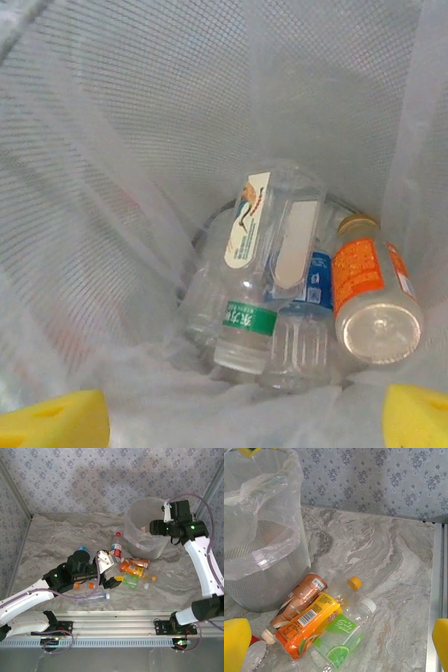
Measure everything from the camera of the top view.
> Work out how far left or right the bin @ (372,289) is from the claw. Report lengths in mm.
right by 85 mm
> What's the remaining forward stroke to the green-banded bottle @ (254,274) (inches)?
8.0 in
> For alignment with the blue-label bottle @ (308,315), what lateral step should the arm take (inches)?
right by 2.2 in
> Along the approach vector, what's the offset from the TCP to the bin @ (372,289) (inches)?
6.4 in
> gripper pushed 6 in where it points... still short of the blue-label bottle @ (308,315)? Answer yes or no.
yes
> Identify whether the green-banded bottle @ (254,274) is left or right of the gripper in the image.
right
